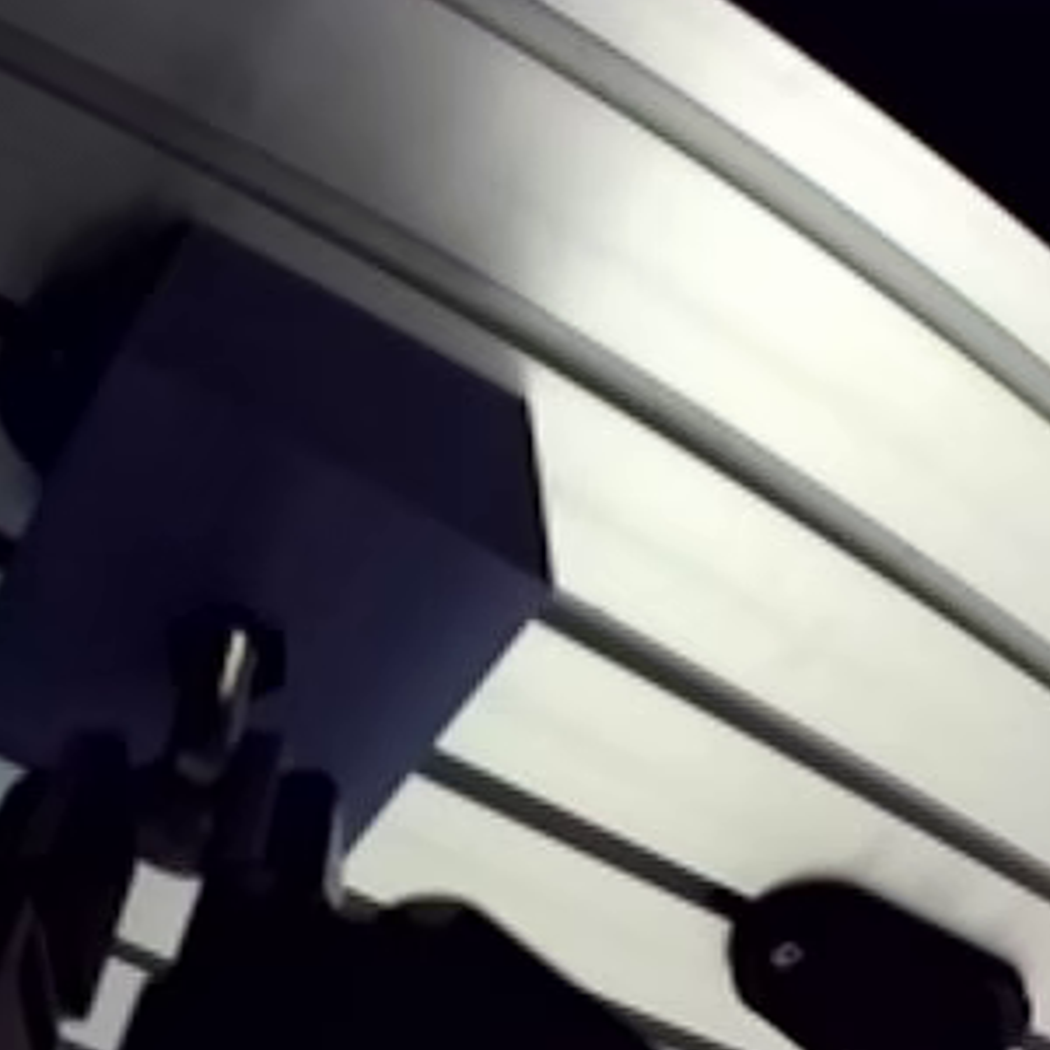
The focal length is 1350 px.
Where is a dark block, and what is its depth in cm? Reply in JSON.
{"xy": [281, 463], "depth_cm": 19.2}
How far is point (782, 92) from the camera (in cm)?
22.5
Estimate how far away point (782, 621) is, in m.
0.288
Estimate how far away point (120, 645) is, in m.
0.209
